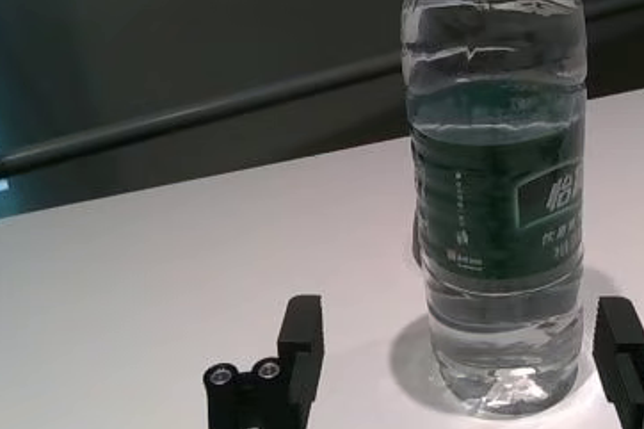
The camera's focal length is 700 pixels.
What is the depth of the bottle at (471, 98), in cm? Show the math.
True span ≈ 6.0 cm
Edge pixels: (406, 98), (584, 98)
Span in the image = 584 - 406 = 178 px
Depth = focal length × true span / span in the image = 700 × 6.0 / 178 = 23.6 cm
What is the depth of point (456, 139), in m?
0.229
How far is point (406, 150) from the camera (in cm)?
49.0
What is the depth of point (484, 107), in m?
0.222
